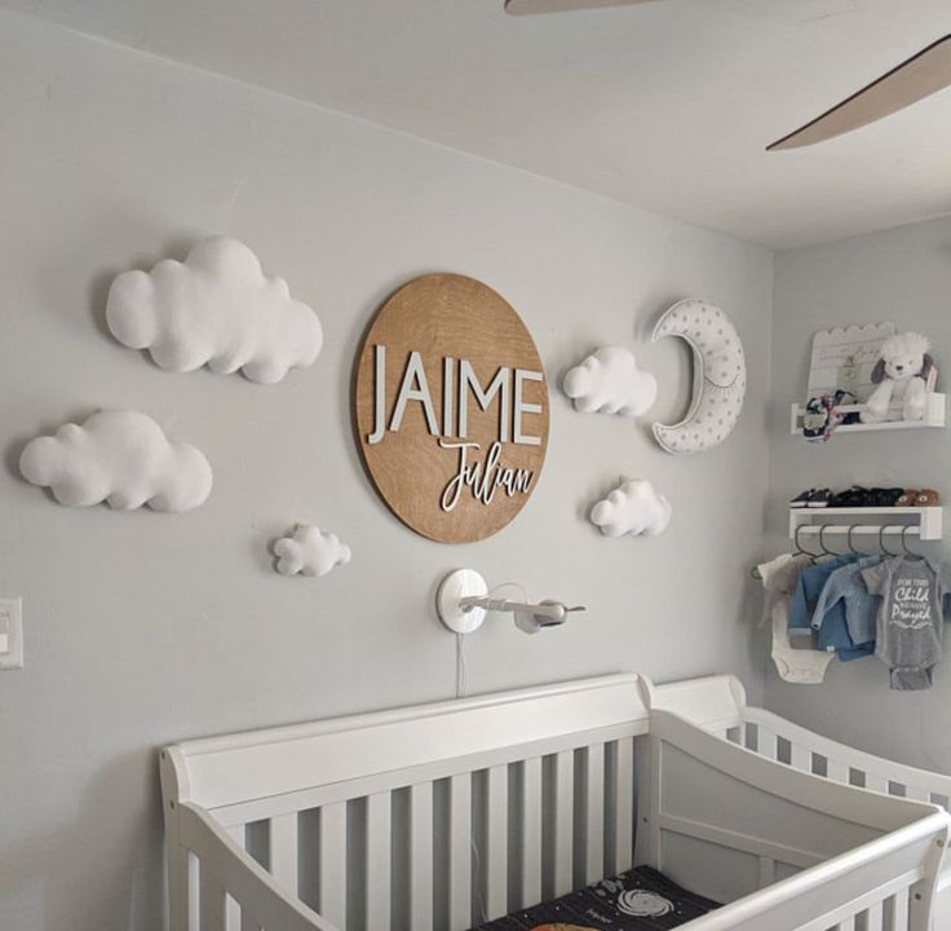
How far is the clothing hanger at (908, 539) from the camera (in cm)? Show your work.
Edges: (912, 525), (906, 555)
Real span ≈ 8.4 cm
Span in pixels = √((912 - 906)² + (555 - 525)²) = 31 px
Focal length ≈ 950 px
Depth = focal length × real span / span in pixels = 950 × 8.4 / 31 = 257.4 cm
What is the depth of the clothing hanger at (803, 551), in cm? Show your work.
Edges: (796, 525), (811, 562)
Real span ≈ 11.7 cm
Span in pixels = √((811 - 796)² + (562 - 525)²) = 40 px
Depth = focal length × real span / span in pixels = 950 × 11.7 / 40 = 277.9 cm
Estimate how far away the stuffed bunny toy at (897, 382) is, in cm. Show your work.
Edges: (914, 332), (889, 421)
Real span ≈ 24.9 cm
Span in pixels = √((914 - 889)² + (421 - 332)²) = 92 px
Depth = focal length × real span / span in pixels = 950 × 24.9 / 92 = 257.1 cm
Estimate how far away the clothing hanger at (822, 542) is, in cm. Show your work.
Edges: (823, 524), (826, 554)
Real span ≈ 9.0 cm
Span in pixels = √((826 - 823)² + (554 - 524)²) = 30 px
Depth = focal length × real span / span in pixels = 950 × 9.0 / 30 = 285.0 cm
